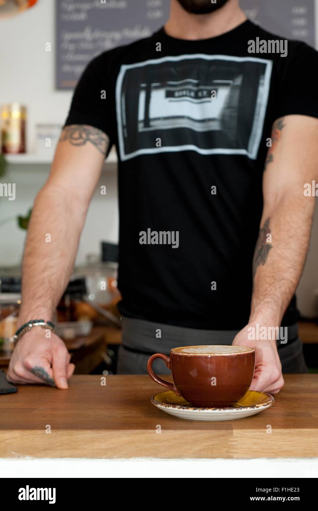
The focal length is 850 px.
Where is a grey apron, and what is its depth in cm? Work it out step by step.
Position in the image: (177, 336)
Edge pixels: (122, 343), (301, 349)
Apparent span = √((301 − 122)² + (349 − 343)²) = 179 px
True span ≈ 33.1 cm
Distance from the camera = focal length × true span ÷ apparent span = 850 × 33.1 ÷ 179 = 157.2 cm
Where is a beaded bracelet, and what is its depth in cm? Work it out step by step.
Position in the image: (30, 325)
Edge pixels: (13, 335), (51, 321)
Apparent span = √((51 − 13)² + (335 − 321)²) = 40 px
True span ≈ 6.5 cm
Distance from the camera = focal length × true span ÷ apparent span = 850 × 6.5 ÷ 40 = 138.1 cm
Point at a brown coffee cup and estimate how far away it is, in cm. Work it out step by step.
Position in the image: (208, 374)
Edge pixels: (148, 372), (253, 375)
Apparent span = √((253 − 148)² + (375 − 372)²) = 105 px
True span ≈ 13.3 cm
Distance from the camera = focal length × true span ÷ apparent span = 850 × 13.3 ÷ 105 = 107.7 cm
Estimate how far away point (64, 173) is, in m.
1.624
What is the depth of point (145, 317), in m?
1.587
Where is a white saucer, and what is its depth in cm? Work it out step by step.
Position in the image: (212, 414)
Edge pixels: (152, 403), (271, 406)
Apparent span = √((271 − 152)² + (406 − 403)²) = 119 px
True span ≈ 14.9 cm
Distance from the camera = focal length × true span ÷ apparent span = 850 × 14.9 ÷ 119 = 106.4 cm
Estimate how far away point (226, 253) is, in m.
1.588
